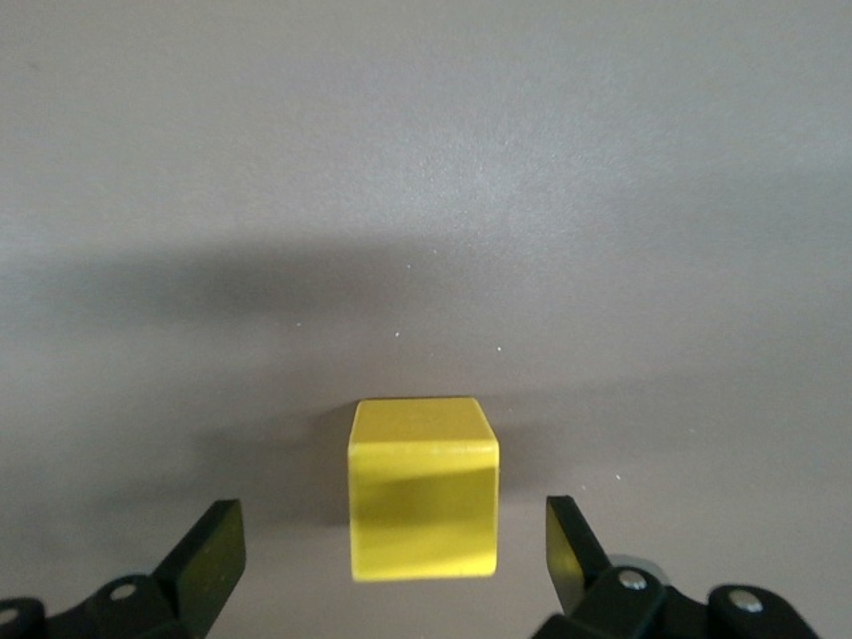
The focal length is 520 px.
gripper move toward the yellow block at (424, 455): 0.009 m right, 0.018 m up, 0.001 m back
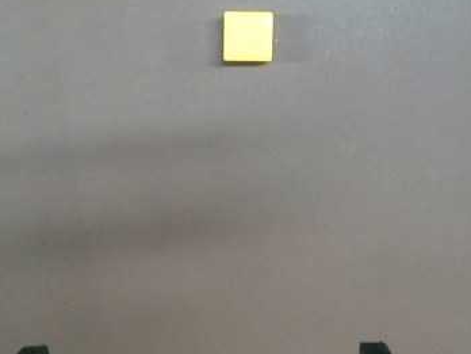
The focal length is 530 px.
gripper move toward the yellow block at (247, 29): 0.021 m right, 0.150 m up, 0.397 m forward
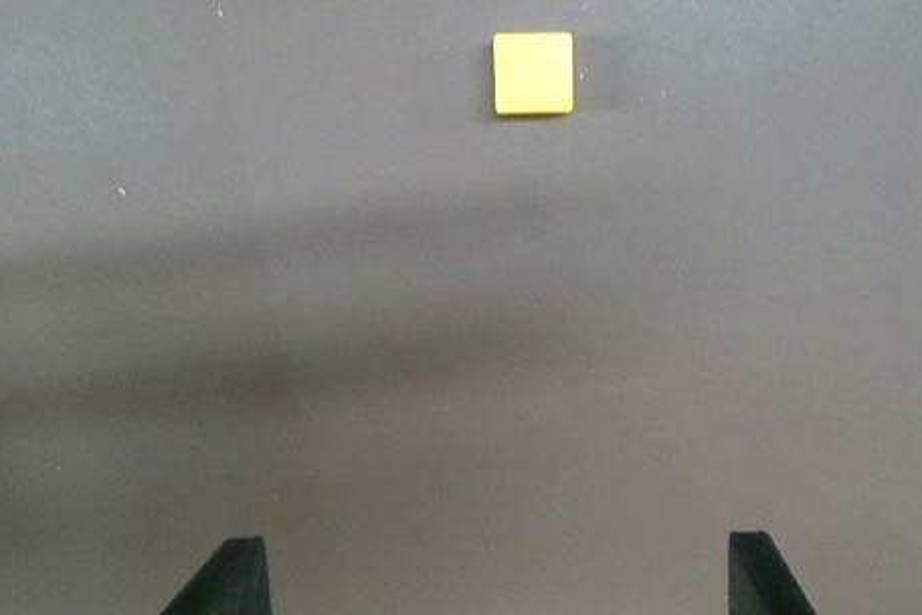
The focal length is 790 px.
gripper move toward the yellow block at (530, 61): 0.001 m right, 0.148 m up, 0.360 m forward
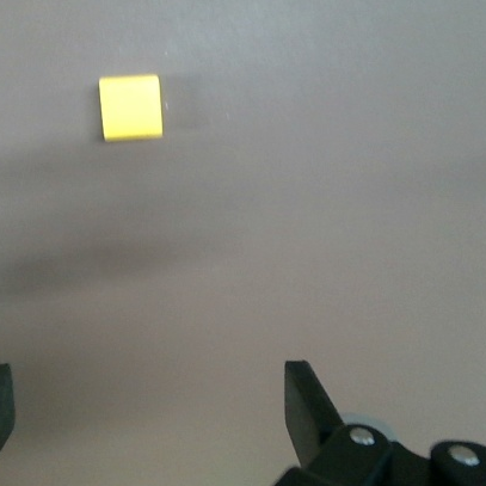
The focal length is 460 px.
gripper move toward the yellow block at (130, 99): 0.028 m left, 0.119 m up, 0.238 m forward
